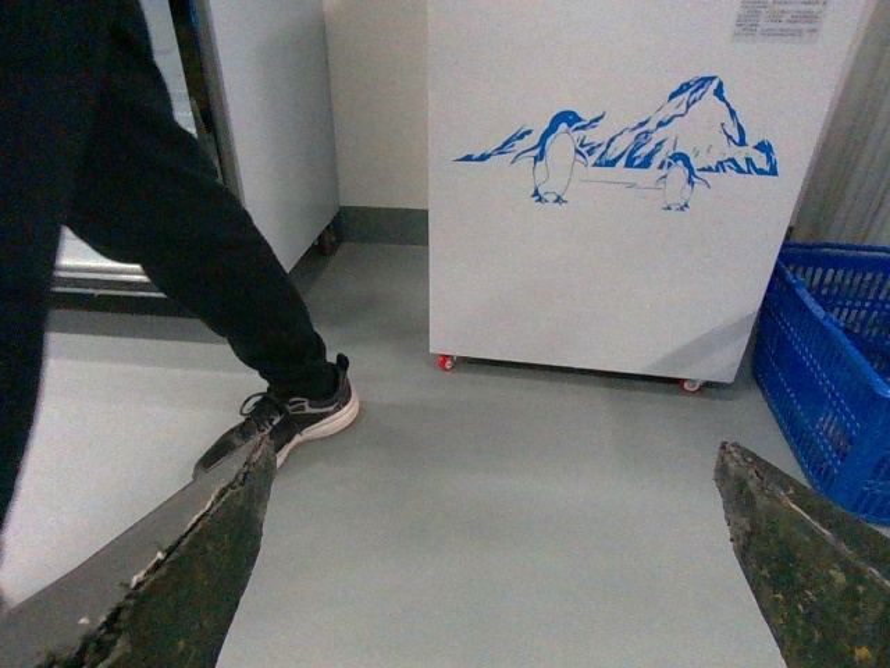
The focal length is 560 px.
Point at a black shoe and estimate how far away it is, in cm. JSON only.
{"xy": [292, 420], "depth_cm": 83.8}
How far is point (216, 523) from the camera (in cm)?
7.8
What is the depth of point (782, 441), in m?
0.87
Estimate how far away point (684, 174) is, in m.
0.77
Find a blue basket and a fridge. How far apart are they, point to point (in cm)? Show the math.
Blue basket: pixel (823, 340), depth ~ 76.3 cm
Fridge: pixel (622, 145), depth ~ 76.1 cm
Offset across the image ~ 38.9 cm
Depth offset = 76.3 - 76.1 = 0.2 cm
Distance = sqrt(offset across the image**2 + depth offset**2) = sqrt(38.9**2 + 0.2**2) = 38.9 cm
